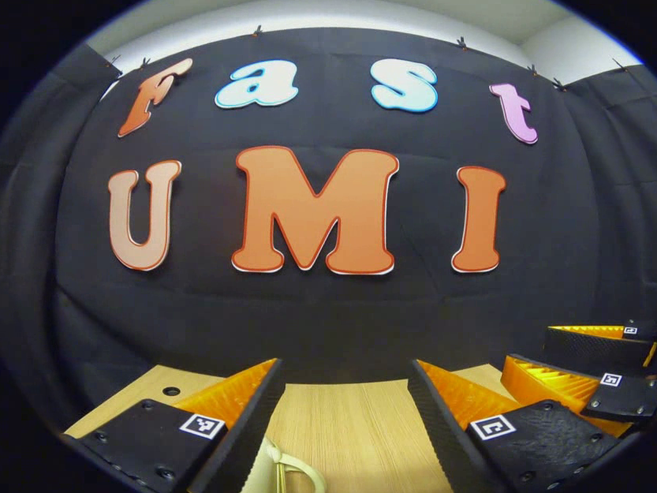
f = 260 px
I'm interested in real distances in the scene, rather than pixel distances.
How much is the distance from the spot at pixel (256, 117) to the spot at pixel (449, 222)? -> 59.1 cm
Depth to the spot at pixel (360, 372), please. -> 65.8 cm
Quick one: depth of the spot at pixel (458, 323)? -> 65.0 cm
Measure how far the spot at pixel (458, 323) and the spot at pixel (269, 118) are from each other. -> 83.6 cm
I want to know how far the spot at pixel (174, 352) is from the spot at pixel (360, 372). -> 59.4 cm
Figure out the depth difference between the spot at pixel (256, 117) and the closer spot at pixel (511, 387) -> 46.5 cm
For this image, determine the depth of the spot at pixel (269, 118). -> 55.5 cm
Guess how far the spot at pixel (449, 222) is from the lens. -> 60.8 cm
